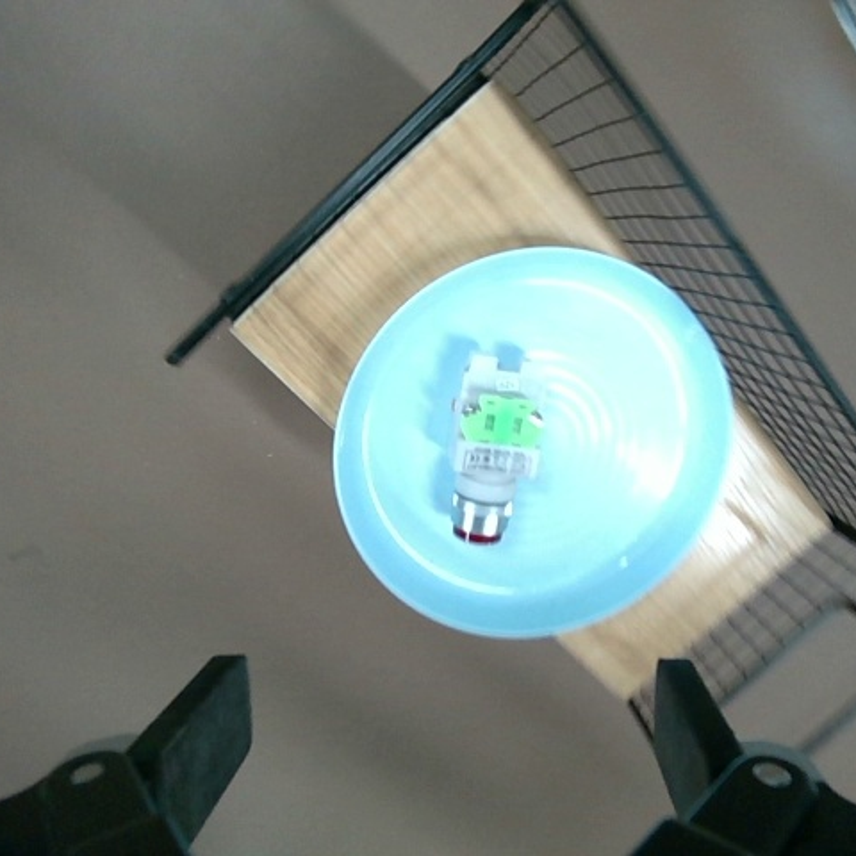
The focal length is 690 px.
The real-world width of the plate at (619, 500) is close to 180 mm.
